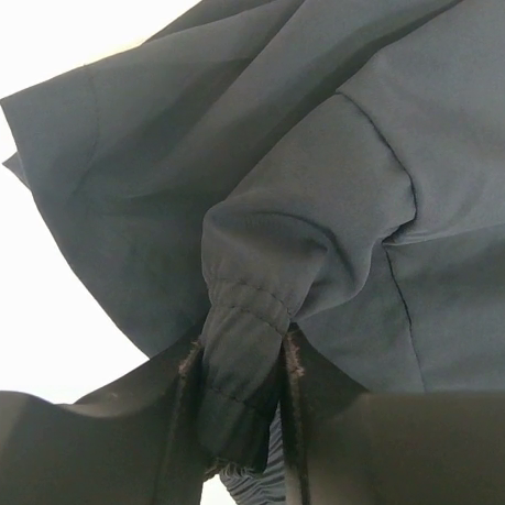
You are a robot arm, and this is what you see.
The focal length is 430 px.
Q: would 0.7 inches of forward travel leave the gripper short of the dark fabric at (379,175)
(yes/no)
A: Yes.
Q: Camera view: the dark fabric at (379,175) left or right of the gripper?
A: right
